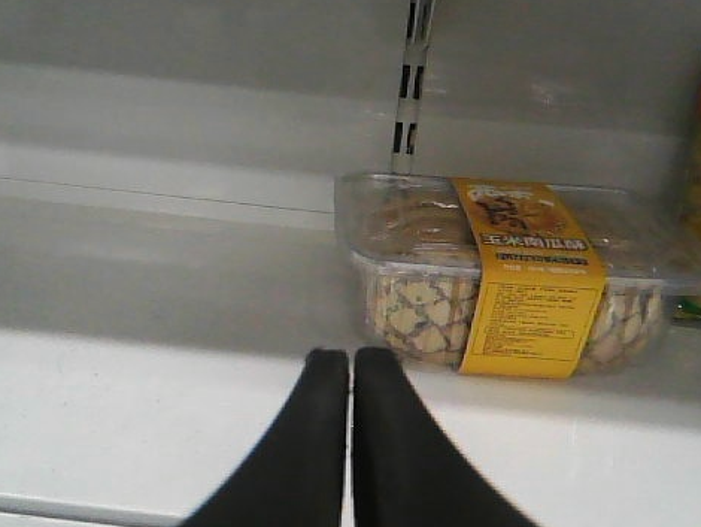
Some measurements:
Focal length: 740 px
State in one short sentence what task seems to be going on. A gripper seems to be approaching a packaged snack on a shelf, perhaps to pick it up.
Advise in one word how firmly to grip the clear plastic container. Gently
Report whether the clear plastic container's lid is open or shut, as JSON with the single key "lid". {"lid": "shut"}
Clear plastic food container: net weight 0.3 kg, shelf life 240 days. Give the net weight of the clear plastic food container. 0.3 kg
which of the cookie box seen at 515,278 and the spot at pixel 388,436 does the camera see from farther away The cookie box seen at 515,278
